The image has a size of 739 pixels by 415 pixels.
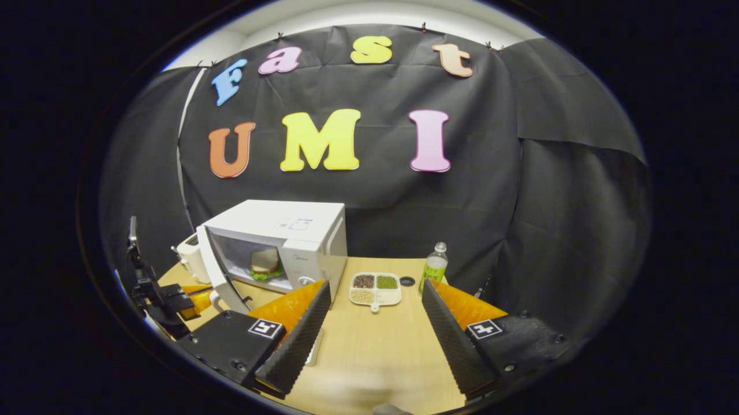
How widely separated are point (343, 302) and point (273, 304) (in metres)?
0.453

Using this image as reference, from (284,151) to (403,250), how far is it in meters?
0.722

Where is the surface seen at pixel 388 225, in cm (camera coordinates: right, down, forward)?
(7.4, 6.5, 78.3)

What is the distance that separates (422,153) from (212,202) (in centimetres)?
116.9

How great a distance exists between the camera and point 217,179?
29.40 inches

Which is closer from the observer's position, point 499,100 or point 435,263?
point 435,263

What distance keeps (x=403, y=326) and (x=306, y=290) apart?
0.404 metres

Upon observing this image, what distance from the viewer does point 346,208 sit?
0.780 metres

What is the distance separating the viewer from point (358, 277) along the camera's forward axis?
58.8 centimetres

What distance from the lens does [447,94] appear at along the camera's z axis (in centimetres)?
57.2

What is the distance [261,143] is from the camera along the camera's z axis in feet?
2.237

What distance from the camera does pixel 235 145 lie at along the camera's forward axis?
2.220 feet

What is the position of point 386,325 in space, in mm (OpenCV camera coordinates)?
(41, 336, 397)

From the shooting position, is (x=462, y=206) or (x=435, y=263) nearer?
(x=435, y=263)

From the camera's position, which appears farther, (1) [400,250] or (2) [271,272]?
(1) [400,250]

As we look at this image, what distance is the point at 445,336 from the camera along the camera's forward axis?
0.079m

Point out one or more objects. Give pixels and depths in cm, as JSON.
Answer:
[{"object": "sandwich", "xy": [265, 264], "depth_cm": 50.6}, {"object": "microwave", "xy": [288, 242], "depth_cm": 37.5}, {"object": "green bottle", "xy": [434, 268], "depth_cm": 44.8}]

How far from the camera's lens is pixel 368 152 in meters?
0.704
